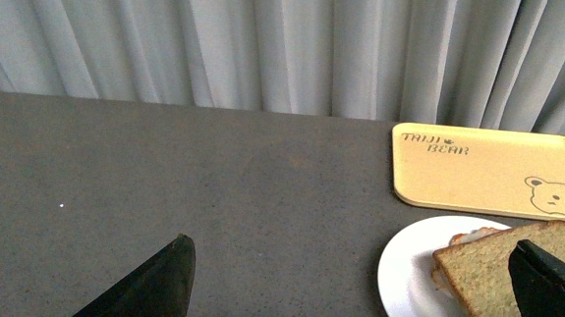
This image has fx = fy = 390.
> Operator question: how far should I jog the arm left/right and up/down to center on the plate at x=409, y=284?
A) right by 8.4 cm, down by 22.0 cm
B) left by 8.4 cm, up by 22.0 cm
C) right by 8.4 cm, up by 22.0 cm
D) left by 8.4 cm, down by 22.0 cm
A
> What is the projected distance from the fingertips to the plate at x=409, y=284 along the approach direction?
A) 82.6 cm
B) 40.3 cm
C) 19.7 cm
C
